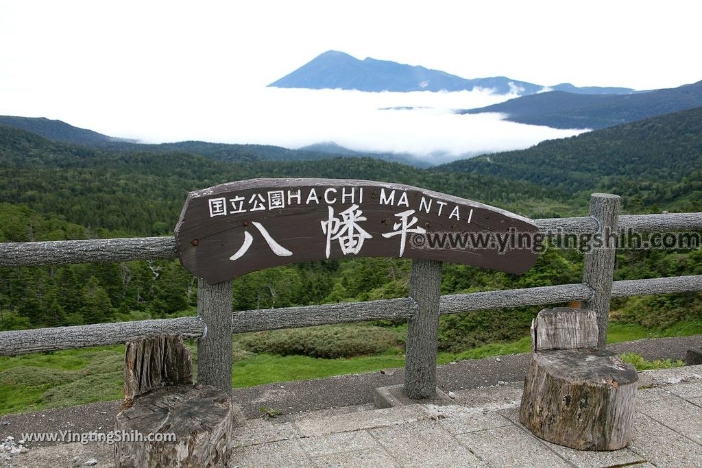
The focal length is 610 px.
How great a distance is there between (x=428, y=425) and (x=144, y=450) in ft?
4.96

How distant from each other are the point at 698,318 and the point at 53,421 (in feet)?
21.6

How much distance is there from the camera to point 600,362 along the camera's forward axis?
3.20m

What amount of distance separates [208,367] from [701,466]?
2.53 metres

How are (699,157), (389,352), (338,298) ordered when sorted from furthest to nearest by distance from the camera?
(699,157) → (338,298) → (389,352)

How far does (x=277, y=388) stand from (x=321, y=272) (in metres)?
16.9

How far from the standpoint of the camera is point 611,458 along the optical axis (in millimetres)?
2945

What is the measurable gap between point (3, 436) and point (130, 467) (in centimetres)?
147

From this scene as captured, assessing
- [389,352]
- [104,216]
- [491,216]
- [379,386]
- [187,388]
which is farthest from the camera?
[104,216]

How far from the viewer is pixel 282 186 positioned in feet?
10.4

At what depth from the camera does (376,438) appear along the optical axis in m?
3.12

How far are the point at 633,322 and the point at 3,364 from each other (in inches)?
388

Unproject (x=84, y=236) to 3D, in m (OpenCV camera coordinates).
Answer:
(-11.15, 0.09, 25.55)

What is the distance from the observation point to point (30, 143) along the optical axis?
7456 cm

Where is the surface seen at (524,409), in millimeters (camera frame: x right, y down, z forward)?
(931, 940, 3268)

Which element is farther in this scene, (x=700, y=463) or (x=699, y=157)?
(x=699, y=157)

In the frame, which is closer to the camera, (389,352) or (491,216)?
(491,216)

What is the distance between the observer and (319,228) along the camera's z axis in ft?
10.8

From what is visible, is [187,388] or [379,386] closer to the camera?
[187,388]

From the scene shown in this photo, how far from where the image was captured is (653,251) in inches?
354

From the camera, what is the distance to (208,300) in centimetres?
332

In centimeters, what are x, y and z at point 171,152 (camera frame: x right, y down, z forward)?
(-2186, -991, 7412)

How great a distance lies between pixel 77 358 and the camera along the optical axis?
10008 millimetres
